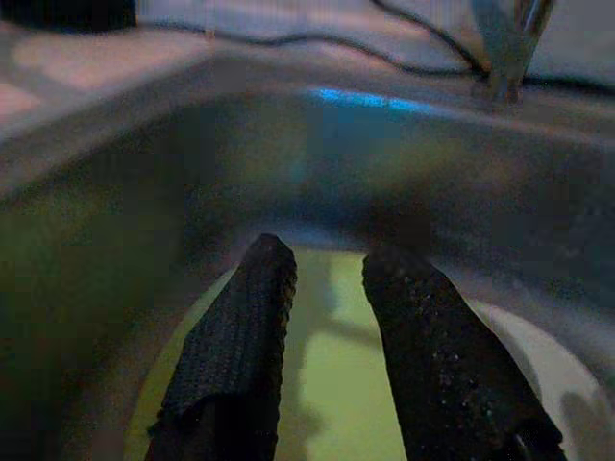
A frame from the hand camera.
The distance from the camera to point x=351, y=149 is 14 inches.
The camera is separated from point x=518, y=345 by 10 inches.
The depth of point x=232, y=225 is 14 inches.
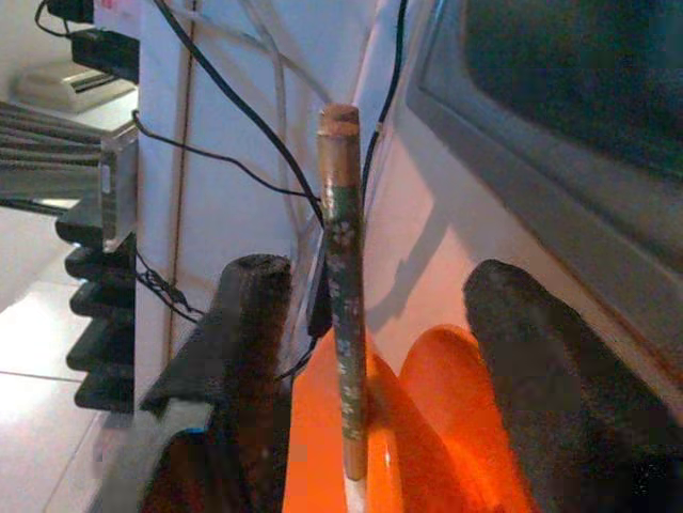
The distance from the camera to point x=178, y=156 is 17 inches.
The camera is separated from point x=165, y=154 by 17 inches.
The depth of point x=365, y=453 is 5 inches.
